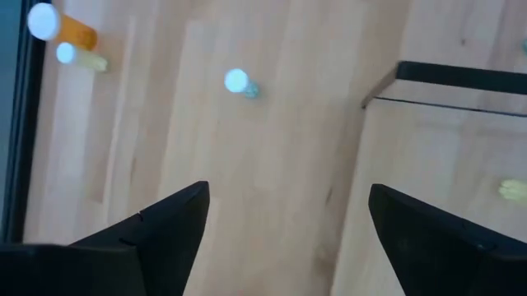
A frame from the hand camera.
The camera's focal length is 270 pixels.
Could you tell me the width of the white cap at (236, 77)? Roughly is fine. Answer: about 0.03 metres
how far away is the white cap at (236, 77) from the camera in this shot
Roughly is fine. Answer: about 0.30 metres
